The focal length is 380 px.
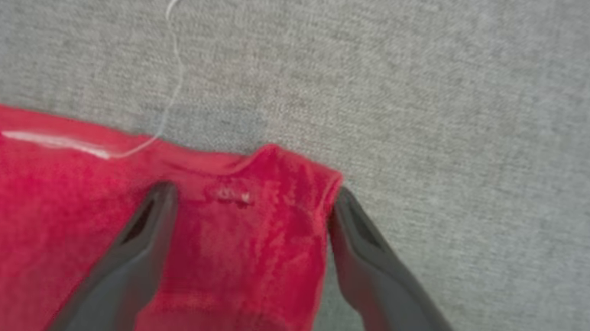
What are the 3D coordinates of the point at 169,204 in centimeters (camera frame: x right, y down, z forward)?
(-3.0, 0.9, 8.8)

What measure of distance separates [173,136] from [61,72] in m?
0.033

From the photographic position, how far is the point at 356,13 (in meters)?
0.105

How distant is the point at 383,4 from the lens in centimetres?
10.6

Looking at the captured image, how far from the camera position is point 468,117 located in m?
0.113

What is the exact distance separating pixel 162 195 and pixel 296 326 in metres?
0.049

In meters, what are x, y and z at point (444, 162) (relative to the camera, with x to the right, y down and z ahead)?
(0.041, -0.001, 0.112)

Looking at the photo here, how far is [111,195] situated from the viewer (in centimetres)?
8.9

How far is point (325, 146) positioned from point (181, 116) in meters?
0.039

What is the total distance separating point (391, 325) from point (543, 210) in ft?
0.244

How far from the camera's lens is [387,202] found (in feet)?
0.357

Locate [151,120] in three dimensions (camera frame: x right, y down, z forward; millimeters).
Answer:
(-37, -12, 94)

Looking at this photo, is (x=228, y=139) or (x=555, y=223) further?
(x=555, y=223)

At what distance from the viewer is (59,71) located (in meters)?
0.088

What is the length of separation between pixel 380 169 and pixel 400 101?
1.9cm

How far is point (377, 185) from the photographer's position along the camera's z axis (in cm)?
10.8

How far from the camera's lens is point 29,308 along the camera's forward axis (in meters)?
0.086

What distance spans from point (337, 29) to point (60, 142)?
0.078 meters

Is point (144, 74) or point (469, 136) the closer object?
point (144, 74)

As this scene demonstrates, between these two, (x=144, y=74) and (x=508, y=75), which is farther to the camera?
(x=508, y=75)

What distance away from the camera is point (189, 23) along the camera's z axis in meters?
0.095
